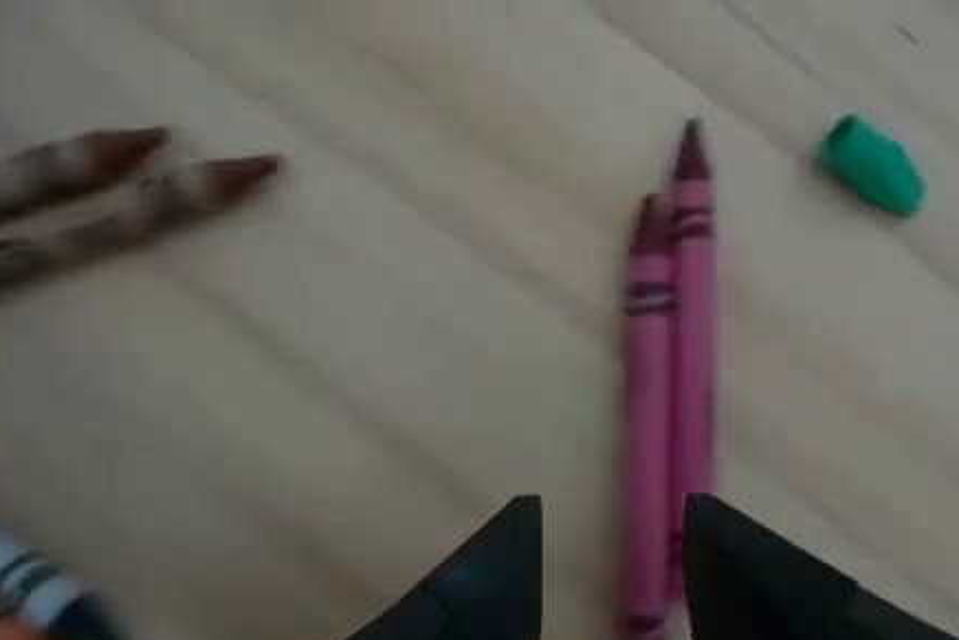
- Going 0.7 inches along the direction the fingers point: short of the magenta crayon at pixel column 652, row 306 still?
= yes
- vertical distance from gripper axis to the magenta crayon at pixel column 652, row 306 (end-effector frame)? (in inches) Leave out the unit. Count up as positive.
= 1.0
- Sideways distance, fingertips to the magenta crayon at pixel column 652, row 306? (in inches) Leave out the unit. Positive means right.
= 0.3
